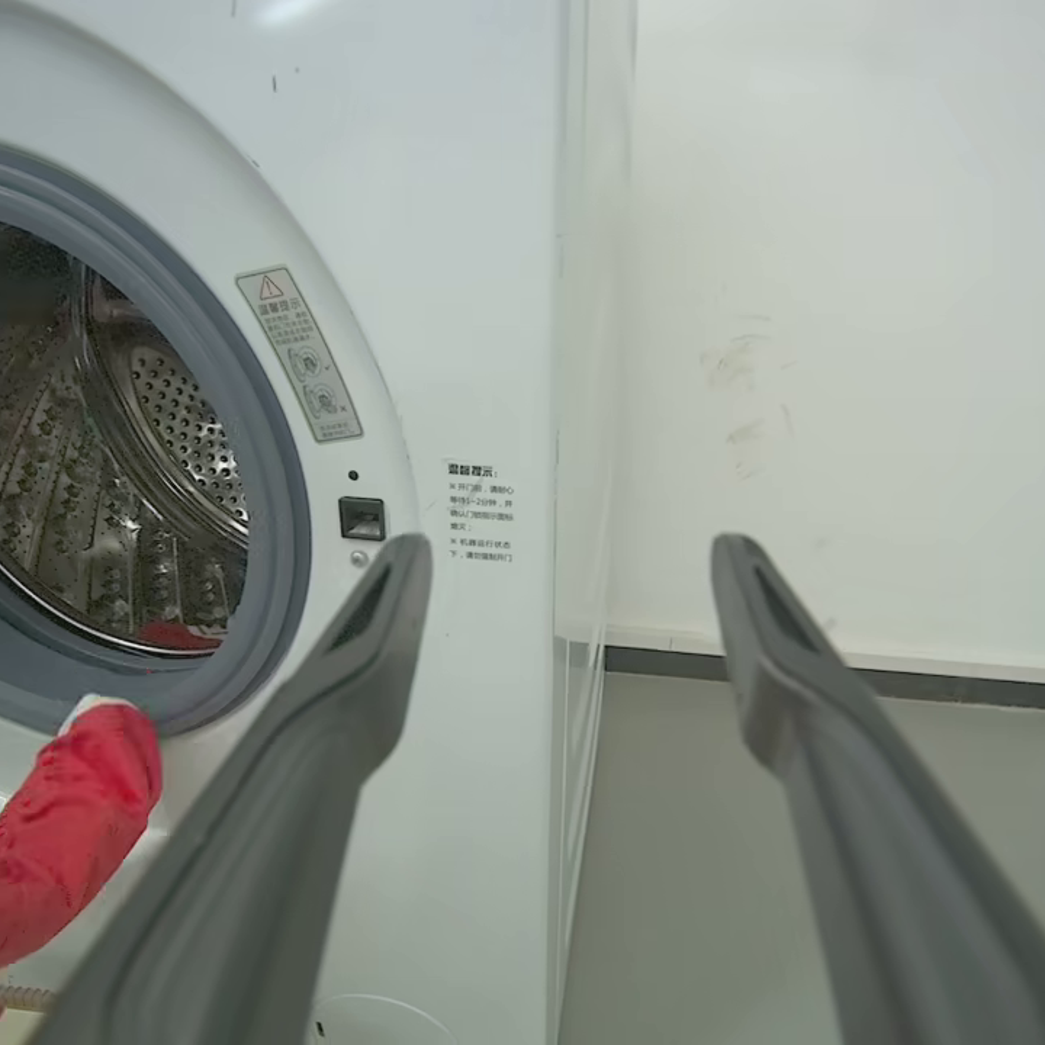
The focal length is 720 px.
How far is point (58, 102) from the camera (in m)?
0.30
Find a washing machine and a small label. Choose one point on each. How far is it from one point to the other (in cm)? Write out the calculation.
Washing machine: pixel (129, 288), depth ≈ 32.8 cm
Small label: pixel (270, 292), depth ≈ 32.2 cm
Offset in the image plane ≈ 6.9 cm
Depth offset = 32.8 - 32.2 = 0.6 cm
Distance = √(offset in the image plane² + depth offset²) = √(6.9² + 0.6²) = 6.9 cm
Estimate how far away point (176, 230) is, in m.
0.32
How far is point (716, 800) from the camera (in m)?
0.84
